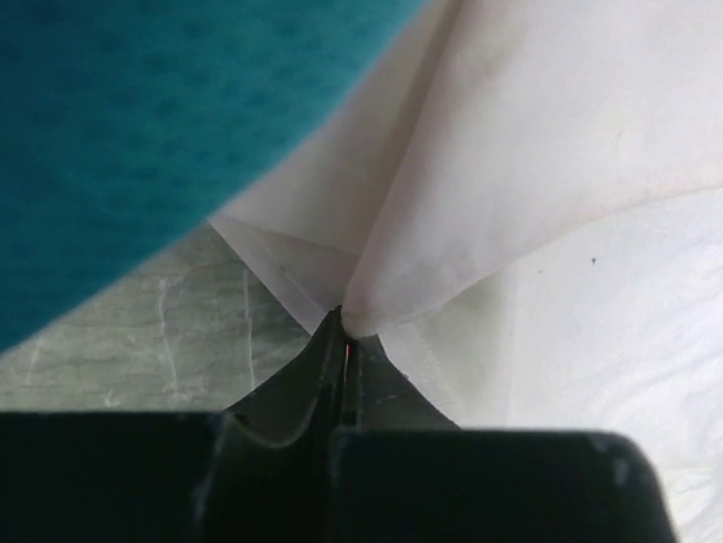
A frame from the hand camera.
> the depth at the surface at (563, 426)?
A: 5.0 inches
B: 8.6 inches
B
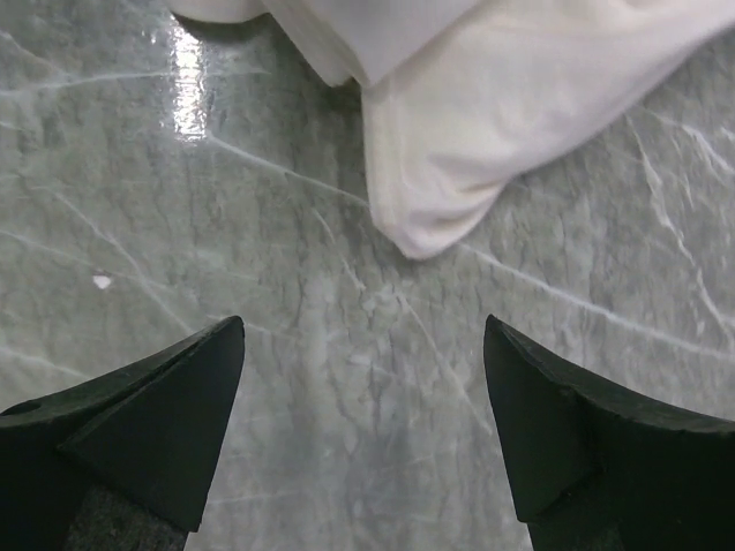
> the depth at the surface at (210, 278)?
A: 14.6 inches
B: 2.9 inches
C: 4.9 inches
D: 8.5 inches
D
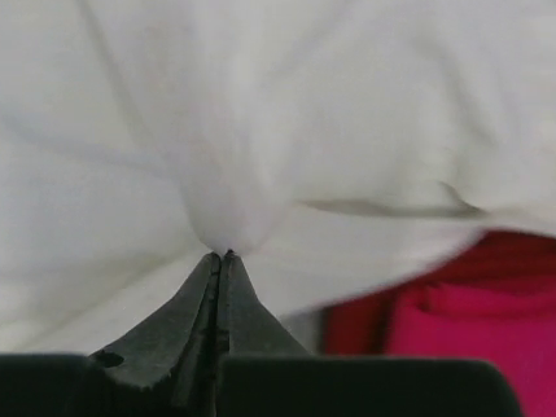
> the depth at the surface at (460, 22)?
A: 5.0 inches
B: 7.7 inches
B
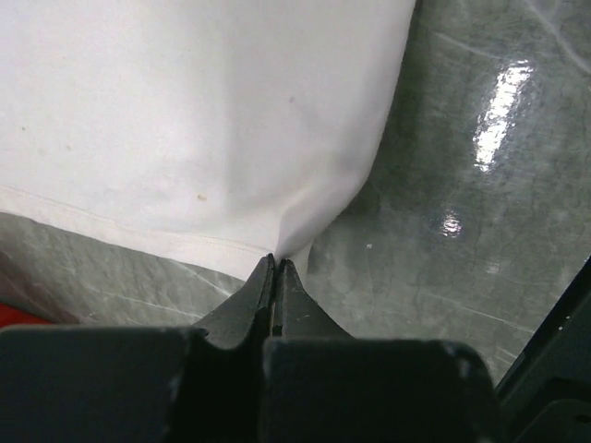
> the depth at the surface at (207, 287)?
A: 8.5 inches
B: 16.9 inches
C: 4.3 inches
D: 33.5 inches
A
